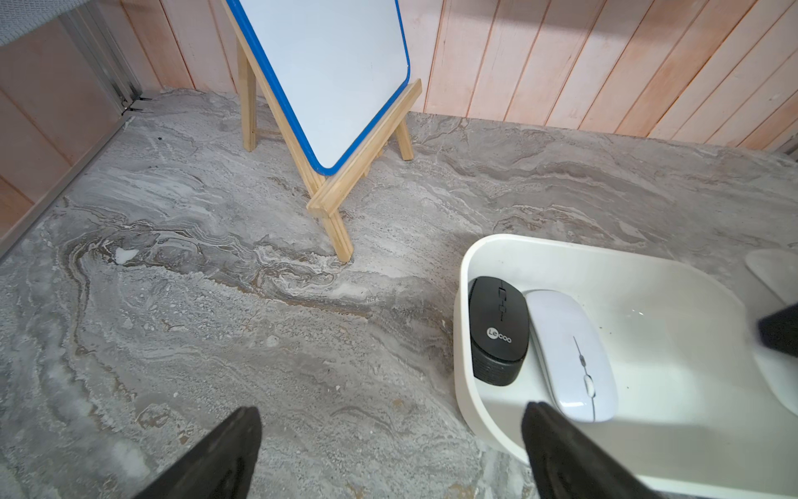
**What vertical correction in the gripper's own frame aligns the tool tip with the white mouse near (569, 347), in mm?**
Down 87 millimetres.

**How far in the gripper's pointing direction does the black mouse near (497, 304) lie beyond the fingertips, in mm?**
144 millimetres.

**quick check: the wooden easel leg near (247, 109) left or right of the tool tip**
Left.

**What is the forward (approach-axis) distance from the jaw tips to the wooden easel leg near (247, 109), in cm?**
29.6 centimetres.

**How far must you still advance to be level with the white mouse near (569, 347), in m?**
0.119 metres.

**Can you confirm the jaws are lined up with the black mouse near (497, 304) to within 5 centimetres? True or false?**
False.

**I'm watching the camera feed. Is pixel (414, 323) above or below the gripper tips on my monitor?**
Above.

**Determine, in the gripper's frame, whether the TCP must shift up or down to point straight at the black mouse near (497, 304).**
Down.

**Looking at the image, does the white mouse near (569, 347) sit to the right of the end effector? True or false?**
True.

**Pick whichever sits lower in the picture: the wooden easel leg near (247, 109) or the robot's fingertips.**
The robot's fingertips.

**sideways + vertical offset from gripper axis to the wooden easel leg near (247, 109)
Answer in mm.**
Left 166 millimetres; up 82 millimetres.

